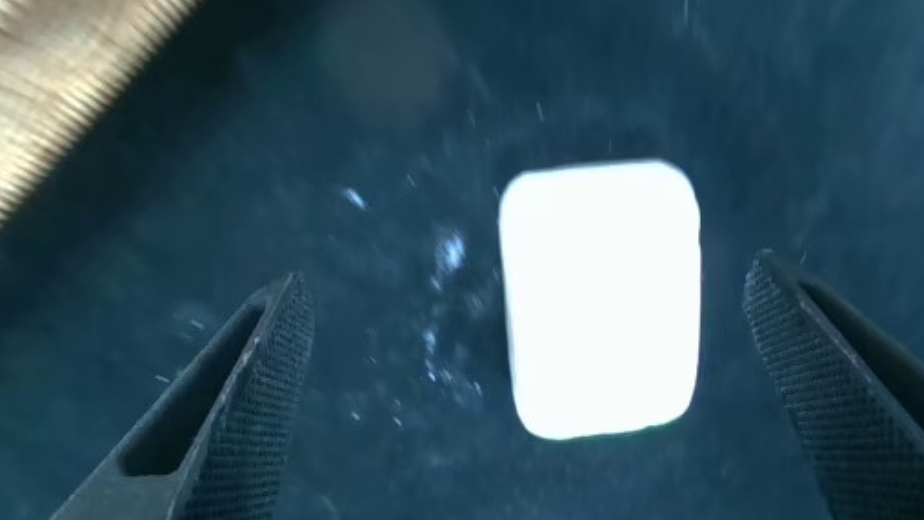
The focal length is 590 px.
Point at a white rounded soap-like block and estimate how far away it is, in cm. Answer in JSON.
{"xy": [599, 220], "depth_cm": 17.2}
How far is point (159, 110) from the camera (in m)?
0.165
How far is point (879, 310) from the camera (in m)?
0.216
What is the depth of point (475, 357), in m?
0.200
